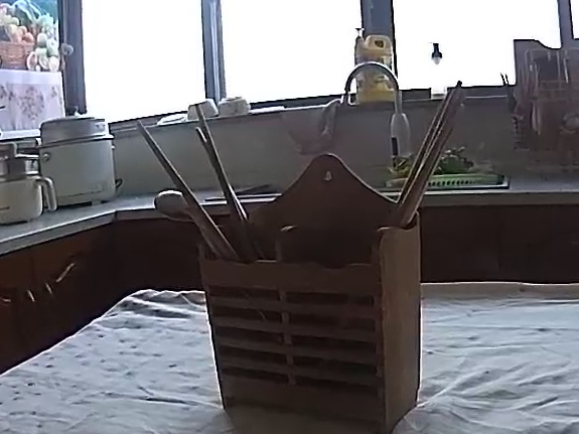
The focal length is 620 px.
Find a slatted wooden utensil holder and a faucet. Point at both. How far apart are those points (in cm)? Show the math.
Slatted wooden utensil holder: at (305, 336), depth ≈ 42.5 cm
Faucet: at (328, 113), depth ≈ 198.6 cm
Gap across the image ≈ 60.0 cm
Depth gap = 198.6 − 42.5 = 156.1 cm
Total distance = √(gap across the image² + depth gap²) = √(60.0² + 156.1²) = 167.2 cm
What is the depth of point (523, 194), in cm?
139.6
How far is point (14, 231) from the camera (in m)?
1.397
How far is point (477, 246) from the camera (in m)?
1.452
